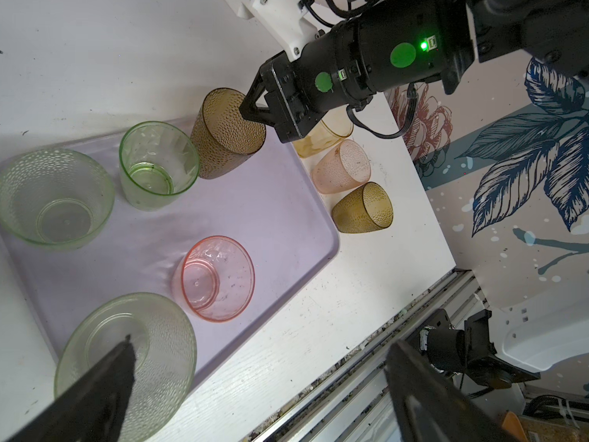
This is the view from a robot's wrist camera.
Which side of the fingers is the brown-amber tumbler at (364, 209) on, and how far over? No need to be exact.
Answer: Right by 16 cm.
If the gripper were to line up with the pale green tumbler at (163, 340), would it shift left or right?
Answer: Left.
How far is the brown-amber tumbler at (364, 209) beyond where the jaws currently end, along the gripper axis? No need to be exact.
Answer: 29 cm.
Sideways distance, fingertips to the peach tumbler at (342, 166)? No need to be exact.
Answer: Right by 13 cm.
sideways move needed to align with the amber-yellow tumbler at (316, 144)? No need to be exact.
Answer: Right by 10 cm.
